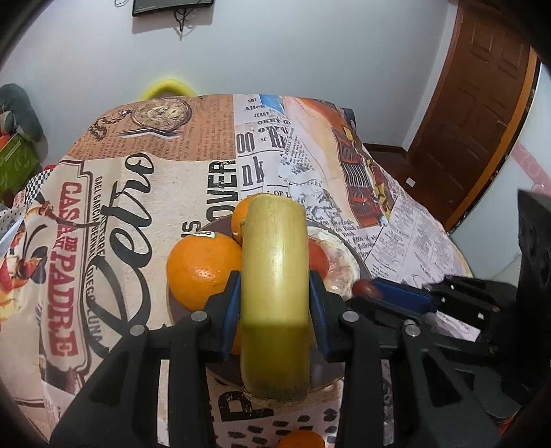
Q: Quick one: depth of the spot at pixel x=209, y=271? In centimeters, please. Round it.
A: roughly 14 centimeters
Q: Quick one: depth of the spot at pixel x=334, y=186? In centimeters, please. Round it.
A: roughly 30 centimeters
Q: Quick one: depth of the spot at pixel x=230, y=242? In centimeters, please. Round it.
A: roughly 16 centimeters
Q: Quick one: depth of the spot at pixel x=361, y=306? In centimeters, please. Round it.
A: roughly 13 centimeters
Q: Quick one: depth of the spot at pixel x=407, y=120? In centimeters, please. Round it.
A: roughly 159 centimeters
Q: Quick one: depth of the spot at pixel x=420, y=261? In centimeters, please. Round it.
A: roughly 24 centimeters
